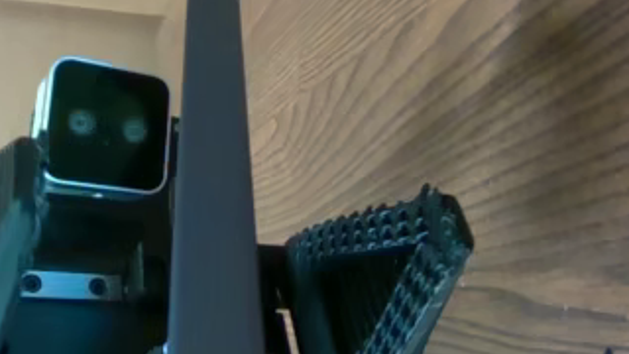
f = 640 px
For this image, is the point at (97, 235) less than 10 cm away from the camera?
=> nope
For this photo, is the point at (512, 280) or the point at (417, 174) closer to the camera?
=> the point at (512, 280)
What is the distance between the camera and the point at (453, 118), in centimeters?
=> about 27.8 cm
Straight-line distance, the point at (170, 56) to the point at (81, 351), in centimeters?
=> about 70.9 cm
What's the camera's distance to the point at (18, 77), in centimeters?
=> about 83.4 cm
From the viewpoint of this shot, is the point at (170, 56) under 60 cm away?
=> nope
Is the point at (81, 351) less than 20 cm away from where the picture was taken?
=> yep
